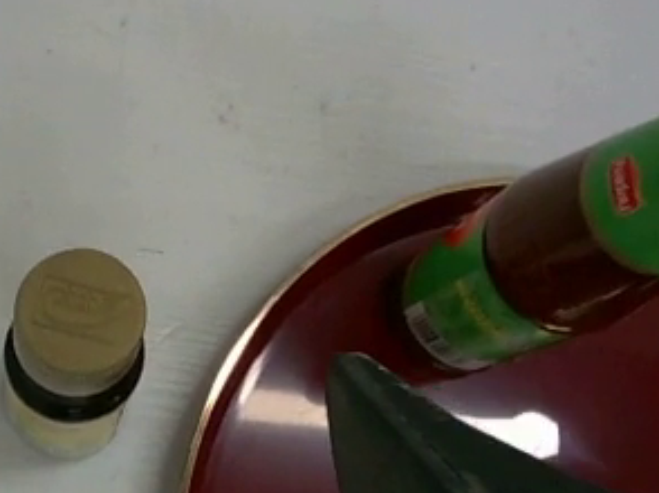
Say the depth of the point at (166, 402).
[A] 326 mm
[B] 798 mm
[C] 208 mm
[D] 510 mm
[A]
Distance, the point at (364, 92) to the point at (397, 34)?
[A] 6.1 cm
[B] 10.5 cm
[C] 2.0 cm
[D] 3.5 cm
[D]
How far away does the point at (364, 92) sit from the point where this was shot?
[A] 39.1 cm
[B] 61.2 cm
[A]
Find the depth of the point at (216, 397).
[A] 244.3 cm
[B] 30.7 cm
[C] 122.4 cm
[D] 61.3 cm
[B]
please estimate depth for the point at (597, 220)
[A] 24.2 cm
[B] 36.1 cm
[A]
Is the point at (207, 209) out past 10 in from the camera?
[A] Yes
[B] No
[A]
